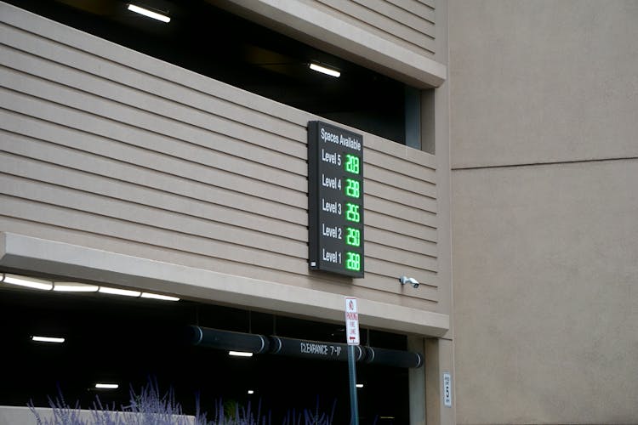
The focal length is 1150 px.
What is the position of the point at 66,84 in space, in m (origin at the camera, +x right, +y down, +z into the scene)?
(-2.94, -1.49, 13.41)

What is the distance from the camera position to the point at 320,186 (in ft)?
55.3

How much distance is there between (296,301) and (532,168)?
5630mm

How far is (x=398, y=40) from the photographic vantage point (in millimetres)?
19109

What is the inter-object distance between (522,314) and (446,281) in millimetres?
1388

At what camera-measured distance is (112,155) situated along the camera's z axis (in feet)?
45.5

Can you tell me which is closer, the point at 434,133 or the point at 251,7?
the point at 251,7

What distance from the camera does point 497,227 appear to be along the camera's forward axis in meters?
19.8

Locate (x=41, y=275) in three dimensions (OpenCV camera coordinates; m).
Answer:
(-3.18, 0.73, 13.21)

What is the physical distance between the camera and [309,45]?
18344 mm

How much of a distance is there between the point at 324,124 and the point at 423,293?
3.52 meters

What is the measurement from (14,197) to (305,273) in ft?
17.0

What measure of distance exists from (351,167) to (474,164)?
336cm

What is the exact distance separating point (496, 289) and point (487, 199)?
62.1 inches

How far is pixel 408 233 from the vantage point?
18703 millimetres

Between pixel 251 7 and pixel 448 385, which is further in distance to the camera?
pixel 448 385

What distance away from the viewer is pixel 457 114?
20.2 m

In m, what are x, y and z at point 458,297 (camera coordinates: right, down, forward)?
(2.38, 1.45, 19.73)

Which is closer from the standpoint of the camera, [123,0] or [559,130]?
[123,0]

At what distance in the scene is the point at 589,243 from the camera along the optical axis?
1917 centimetres

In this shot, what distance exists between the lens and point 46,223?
1292 centimetres
